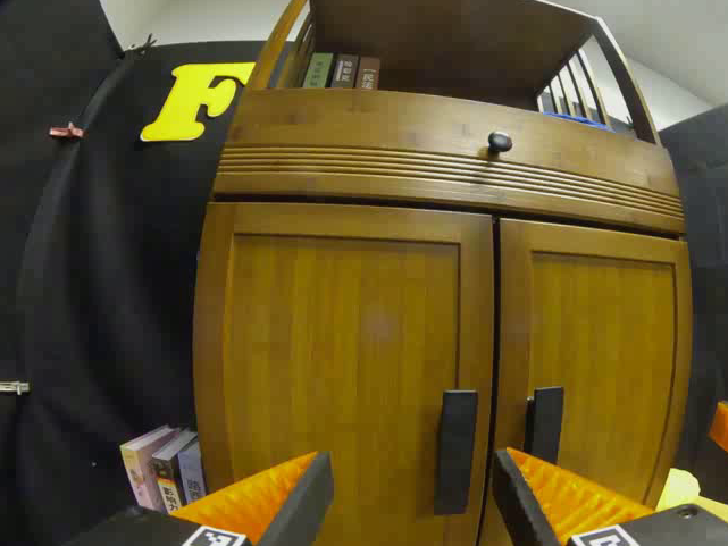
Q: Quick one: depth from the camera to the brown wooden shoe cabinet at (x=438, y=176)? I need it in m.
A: approximately 0.333 m
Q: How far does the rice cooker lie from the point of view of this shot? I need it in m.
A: not visible
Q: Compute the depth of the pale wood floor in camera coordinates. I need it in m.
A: no pale wood floor visible
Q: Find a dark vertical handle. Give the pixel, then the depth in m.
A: (x=457, y=451), 0.270 m
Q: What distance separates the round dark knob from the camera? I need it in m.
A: approximately 0.328 m
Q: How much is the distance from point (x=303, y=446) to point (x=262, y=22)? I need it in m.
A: approximately 1.382 m
